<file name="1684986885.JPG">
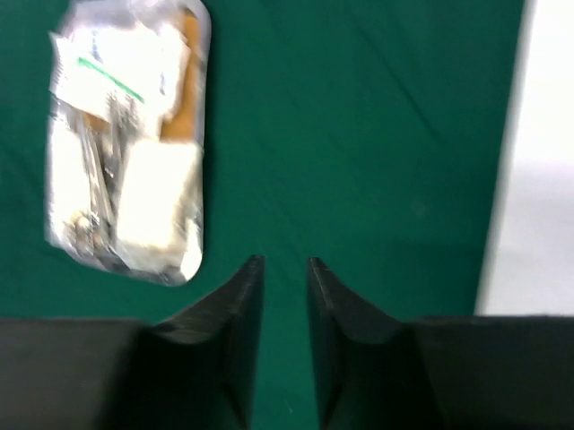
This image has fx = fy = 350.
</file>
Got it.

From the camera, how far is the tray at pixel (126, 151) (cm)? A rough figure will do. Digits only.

33

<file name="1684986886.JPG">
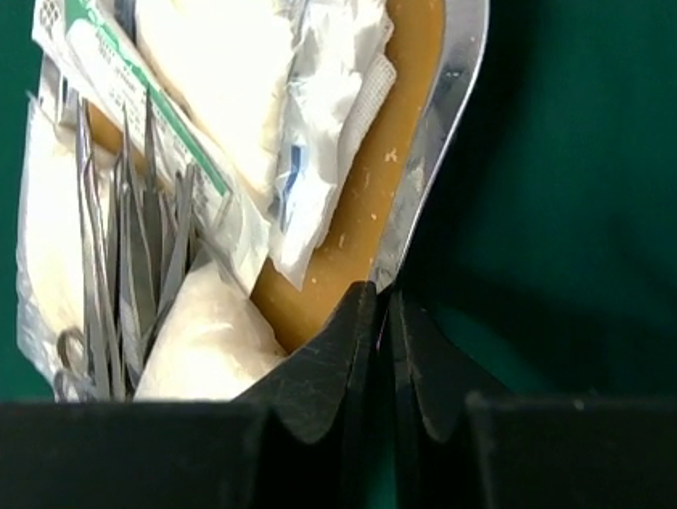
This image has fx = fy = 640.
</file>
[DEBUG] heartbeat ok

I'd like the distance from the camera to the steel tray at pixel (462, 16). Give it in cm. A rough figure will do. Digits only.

12

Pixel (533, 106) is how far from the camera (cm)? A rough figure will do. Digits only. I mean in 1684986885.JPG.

22

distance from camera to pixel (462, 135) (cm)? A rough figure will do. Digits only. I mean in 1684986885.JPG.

24

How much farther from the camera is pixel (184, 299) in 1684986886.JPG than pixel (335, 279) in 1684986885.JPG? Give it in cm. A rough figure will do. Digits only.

7

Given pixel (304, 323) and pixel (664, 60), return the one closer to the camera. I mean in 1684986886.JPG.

pixel (664, 60)

